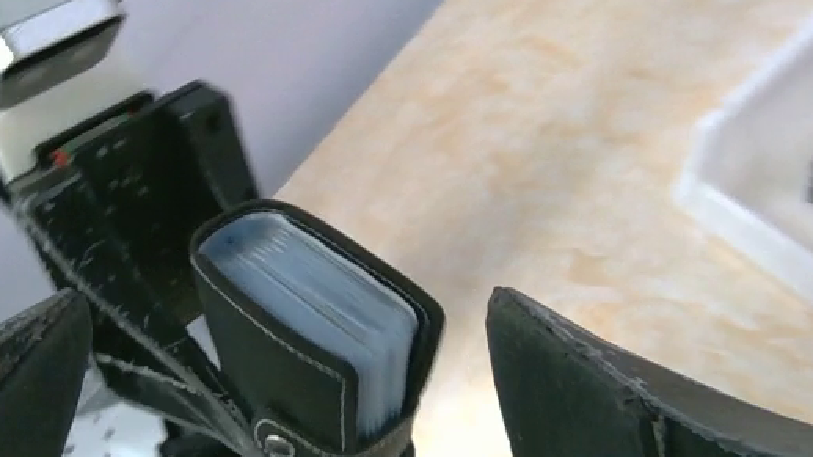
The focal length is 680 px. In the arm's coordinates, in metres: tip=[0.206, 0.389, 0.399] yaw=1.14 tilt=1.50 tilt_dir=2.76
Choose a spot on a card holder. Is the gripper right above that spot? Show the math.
Card holder: pixel (327, 327)
Going straight down, the gripper lands at: (365, 349)
Gap right in the picture: about -0.007 m
Gap up in the picture: about 0.007 m
Picture right, in the arm's axes = (cos(yaw), sin(yaw)) = (cos(1.14), sin(1.14)) = (0.418, 0.909)
Picture up, in the arm's axes = (-sin(yaw), cos(yaw)) = (-0.909, 0.418)
Move = gap right * picture right + gap up * picture up = -0.007 * (0.418, 0.909) + 0.007 * (-0.909, 0.418) = (-0.009, -0.003) m
New position = tip + move = (0.206, 0.389) + (-0.009, -0.003) = (0.197, 0.386) m
Length of the move = sqrt((-0.009)^2 + (-0.003)^2) = 0.009 m
Lined up (within 0.02 m)? 0.009 < 0.02, so yes
